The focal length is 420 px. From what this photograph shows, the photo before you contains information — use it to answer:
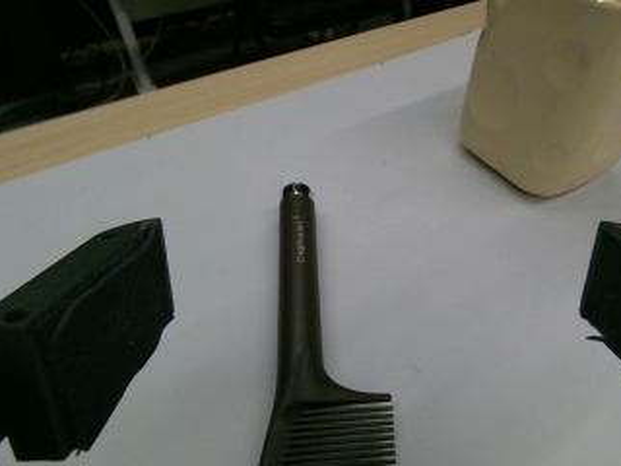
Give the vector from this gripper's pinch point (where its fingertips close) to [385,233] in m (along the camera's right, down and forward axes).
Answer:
(0.021, -0.002, 0.118)

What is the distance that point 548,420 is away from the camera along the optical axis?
0.16m

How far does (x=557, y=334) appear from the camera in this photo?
7.13 inches

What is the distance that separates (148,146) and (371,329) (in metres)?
0.20

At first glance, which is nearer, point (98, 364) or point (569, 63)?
point (98, 364)

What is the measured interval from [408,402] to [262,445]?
5.9cm

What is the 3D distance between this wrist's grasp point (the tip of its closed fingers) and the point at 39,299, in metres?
0.07

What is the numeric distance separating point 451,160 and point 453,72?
119mm

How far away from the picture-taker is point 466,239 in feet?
0.73

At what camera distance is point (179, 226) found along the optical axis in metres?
0.24

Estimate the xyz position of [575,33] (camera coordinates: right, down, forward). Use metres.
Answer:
(0.115, -0.087, 0.172)

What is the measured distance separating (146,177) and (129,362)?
209 millimetres

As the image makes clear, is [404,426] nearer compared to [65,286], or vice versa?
[65,286]

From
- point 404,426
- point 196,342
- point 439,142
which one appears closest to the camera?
point 404,426

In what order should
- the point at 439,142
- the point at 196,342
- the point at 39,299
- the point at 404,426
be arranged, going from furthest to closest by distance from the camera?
the point at 439,142 > the point at 196,342 > the point at 404,426 > the point at 39,299

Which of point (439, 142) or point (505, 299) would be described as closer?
point (505, 299)

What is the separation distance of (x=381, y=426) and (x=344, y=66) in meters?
0.33

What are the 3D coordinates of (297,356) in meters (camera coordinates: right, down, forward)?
(-0.005, 0.049, 0.169)

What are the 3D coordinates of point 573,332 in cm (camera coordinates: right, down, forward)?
(12.0, 4.6, 18.2)

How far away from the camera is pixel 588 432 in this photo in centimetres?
15.4

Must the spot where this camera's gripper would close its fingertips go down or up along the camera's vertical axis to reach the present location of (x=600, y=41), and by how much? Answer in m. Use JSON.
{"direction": "up", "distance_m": 0.083}

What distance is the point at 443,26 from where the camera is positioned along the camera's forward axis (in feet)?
1.51

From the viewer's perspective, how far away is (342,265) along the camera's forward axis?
0.21 m

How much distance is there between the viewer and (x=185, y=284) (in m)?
0.21

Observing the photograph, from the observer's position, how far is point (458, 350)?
180mm

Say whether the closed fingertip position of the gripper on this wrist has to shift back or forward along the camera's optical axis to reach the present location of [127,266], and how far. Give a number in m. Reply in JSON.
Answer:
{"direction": "back", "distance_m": 0.031}

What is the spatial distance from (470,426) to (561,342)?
6.0 centimetres
